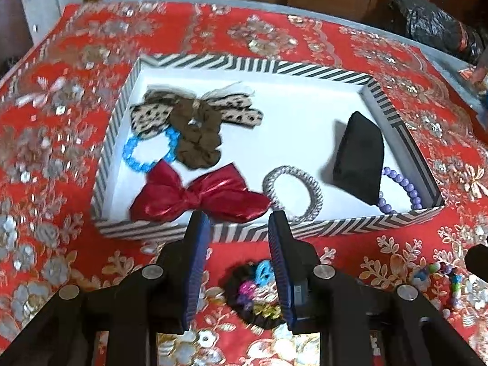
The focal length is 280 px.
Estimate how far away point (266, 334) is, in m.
0.172
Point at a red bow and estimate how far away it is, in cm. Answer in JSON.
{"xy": [220, 194], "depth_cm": 22.1}
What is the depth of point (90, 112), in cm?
30.0
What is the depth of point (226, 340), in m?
0.166
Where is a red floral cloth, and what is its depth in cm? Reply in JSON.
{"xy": [7, 230], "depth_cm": 18.4}
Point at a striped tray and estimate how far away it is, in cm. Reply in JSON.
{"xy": [411, 163], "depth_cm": 28.5}
